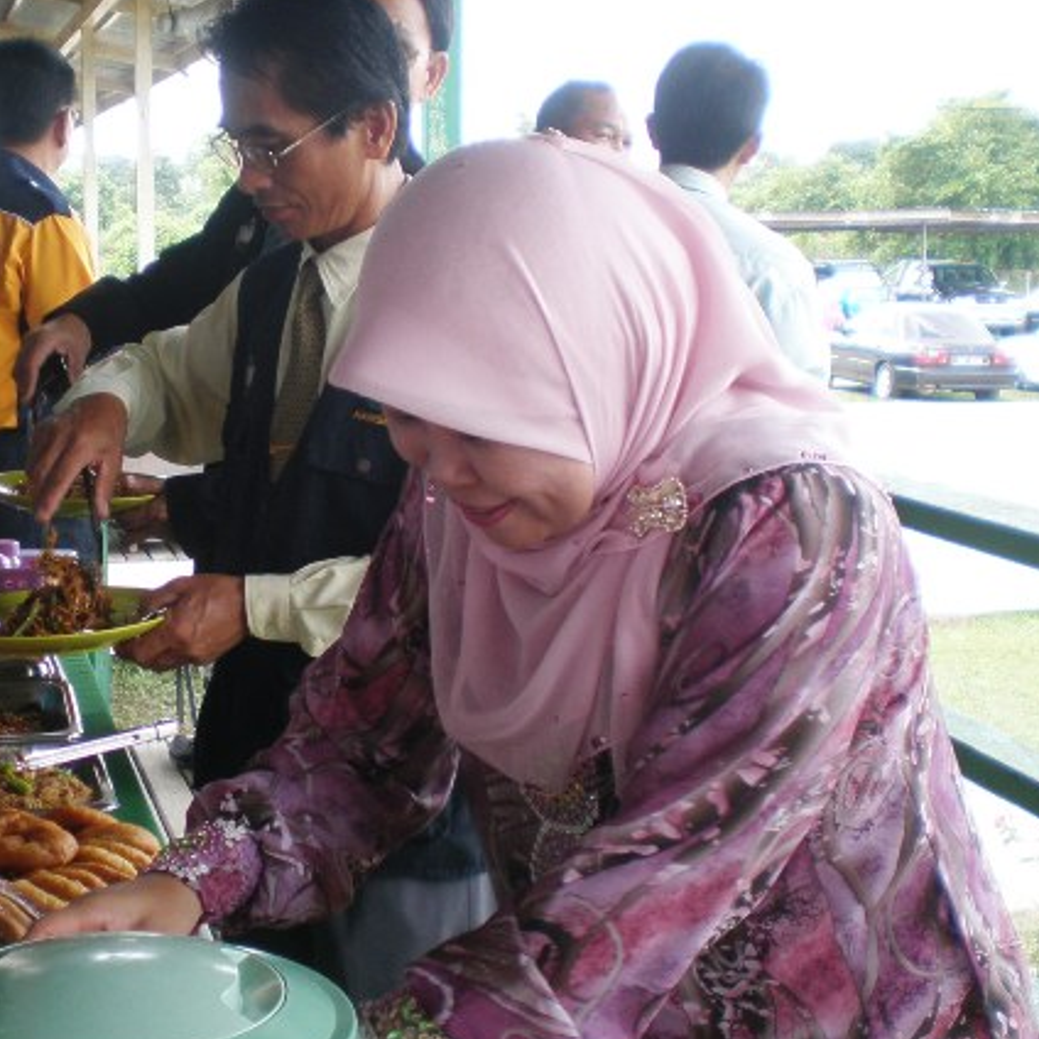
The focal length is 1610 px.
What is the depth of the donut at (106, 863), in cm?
176.0
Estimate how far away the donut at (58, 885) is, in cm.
167.9
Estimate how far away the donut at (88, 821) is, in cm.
189.6
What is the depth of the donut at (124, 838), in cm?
186.6
